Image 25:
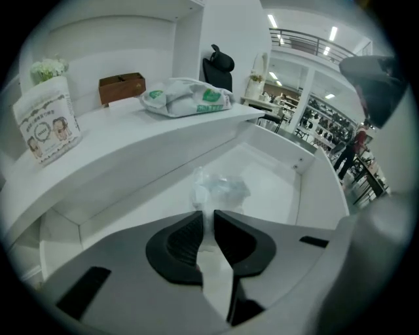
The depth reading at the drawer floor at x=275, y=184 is 21.7 centimeters.
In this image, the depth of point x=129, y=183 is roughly 14.2 centimeters.
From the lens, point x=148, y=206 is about 14.5 centimeters away.
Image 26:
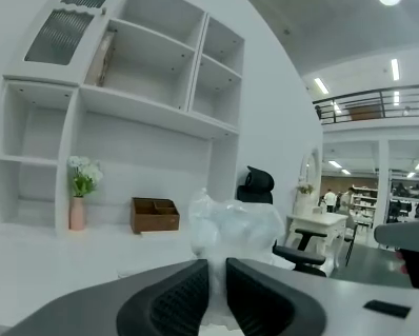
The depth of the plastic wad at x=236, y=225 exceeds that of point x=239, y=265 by 2.6 centimeters.
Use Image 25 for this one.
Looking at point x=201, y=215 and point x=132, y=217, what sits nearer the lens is point x=201, y=215.
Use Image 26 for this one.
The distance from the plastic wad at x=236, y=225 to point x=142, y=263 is 38.5 centimeters.
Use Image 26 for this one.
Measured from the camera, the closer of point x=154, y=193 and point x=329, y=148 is point x=154, y=193.
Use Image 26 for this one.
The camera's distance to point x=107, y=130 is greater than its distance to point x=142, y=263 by 28.2 centimeters.
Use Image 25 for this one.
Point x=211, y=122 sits 12.9 centimeters from the camera.
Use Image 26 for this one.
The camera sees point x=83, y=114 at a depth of 55.2 centimeters.
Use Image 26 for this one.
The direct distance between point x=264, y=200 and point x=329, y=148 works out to 447.0 centimeters.
